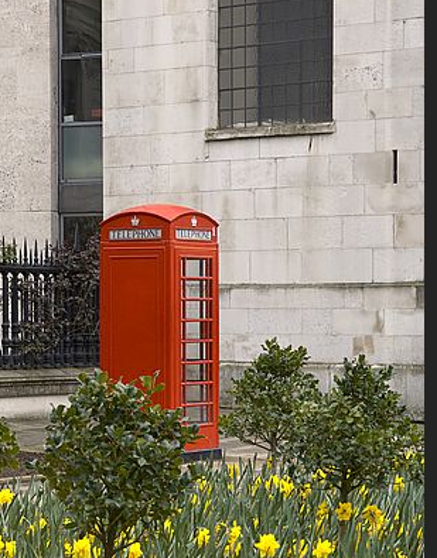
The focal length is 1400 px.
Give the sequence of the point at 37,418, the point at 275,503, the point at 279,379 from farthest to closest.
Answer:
the point at 37,418, the point at 279,379, the point at 275,503

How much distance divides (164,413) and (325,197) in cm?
1319

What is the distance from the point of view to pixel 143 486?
4.97 m

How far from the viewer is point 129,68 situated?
2000cm

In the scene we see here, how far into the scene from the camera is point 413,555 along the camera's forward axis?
5715mm

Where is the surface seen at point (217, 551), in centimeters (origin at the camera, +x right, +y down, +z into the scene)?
(-1, 107, 545)

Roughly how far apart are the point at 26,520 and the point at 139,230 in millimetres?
6412

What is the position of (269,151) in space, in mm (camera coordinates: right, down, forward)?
(680, -1701, 18772)

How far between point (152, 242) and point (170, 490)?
23.8ft

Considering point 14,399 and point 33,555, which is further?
point 14,399

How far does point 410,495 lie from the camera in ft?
22.2

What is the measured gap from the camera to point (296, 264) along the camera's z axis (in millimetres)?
18472

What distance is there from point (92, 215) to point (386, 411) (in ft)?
56.3

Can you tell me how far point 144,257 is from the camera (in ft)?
40.2

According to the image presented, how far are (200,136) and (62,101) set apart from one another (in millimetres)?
6160

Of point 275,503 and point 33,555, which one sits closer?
point 33,555

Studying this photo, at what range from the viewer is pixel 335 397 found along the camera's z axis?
6.84 m

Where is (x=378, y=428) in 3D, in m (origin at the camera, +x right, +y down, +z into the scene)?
(0.79, 0.74, 6.89)

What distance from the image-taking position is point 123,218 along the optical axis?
41.0 ft

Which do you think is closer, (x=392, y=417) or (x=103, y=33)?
(x=392, y=417)

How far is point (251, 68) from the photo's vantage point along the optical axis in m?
19.1

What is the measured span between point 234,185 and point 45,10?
23.6 ft

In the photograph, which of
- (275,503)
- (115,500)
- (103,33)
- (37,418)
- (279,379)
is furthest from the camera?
(103,33)
